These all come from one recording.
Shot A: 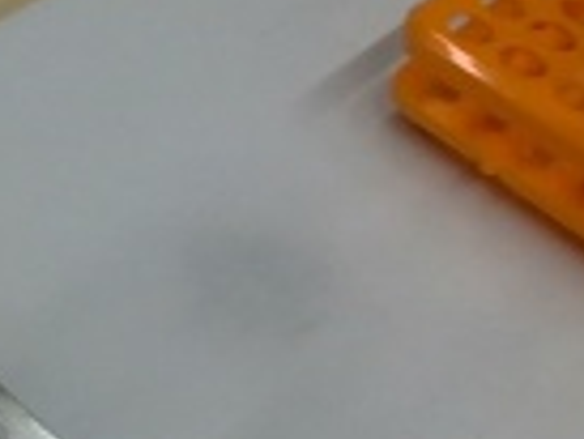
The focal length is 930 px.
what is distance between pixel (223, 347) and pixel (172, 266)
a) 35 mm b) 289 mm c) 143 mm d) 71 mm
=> a)
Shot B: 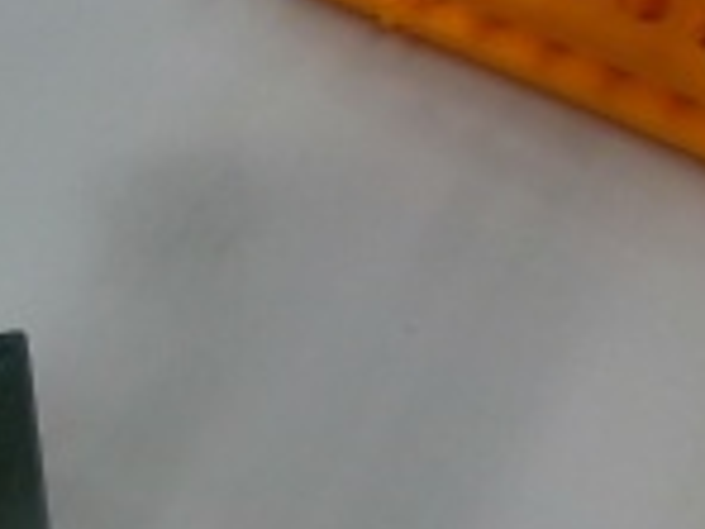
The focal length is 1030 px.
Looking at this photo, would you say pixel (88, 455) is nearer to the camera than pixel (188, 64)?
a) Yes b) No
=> a)
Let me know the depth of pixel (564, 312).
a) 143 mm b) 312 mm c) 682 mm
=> b)
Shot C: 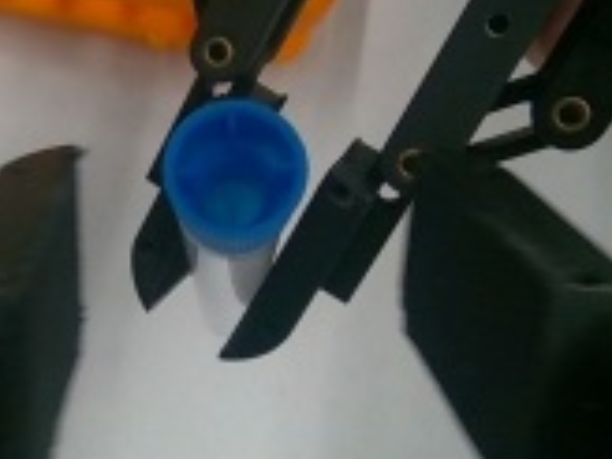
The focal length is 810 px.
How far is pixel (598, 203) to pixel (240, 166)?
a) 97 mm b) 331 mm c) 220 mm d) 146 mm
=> c)
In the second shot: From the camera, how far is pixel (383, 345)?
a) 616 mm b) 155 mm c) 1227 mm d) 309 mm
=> d)
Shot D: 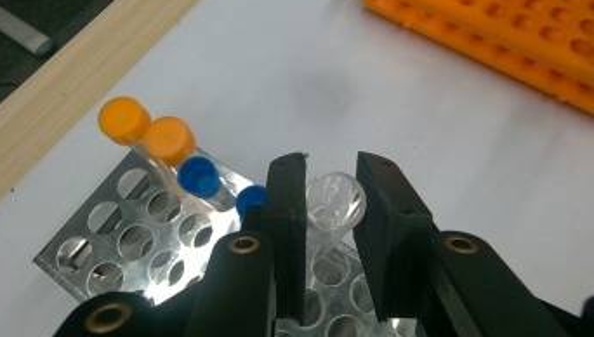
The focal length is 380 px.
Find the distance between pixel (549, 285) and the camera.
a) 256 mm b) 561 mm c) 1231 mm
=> a)
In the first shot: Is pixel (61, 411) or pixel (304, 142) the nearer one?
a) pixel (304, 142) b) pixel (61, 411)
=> b)
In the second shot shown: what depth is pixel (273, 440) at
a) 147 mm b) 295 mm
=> b)
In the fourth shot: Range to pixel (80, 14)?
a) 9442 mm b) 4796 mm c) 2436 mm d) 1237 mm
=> d)
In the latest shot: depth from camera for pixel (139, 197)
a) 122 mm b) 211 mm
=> b)
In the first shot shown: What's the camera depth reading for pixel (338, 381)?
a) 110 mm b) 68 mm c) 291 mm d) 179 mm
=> c)
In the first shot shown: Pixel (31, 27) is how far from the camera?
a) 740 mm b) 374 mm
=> b)
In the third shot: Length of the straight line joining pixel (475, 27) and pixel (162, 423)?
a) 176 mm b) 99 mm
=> a)
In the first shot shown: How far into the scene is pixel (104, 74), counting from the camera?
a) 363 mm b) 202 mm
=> a)
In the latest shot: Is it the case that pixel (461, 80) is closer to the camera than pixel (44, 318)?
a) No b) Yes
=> a)
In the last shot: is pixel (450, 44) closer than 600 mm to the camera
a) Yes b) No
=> a)
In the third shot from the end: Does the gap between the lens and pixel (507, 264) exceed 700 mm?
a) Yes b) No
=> b)
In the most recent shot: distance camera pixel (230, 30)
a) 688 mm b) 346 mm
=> b)
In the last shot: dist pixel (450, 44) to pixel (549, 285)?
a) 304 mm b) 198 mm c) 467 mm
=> b)
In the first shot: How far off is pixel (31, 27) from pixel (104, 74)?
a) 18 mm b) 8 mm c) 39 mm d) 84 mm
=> c)
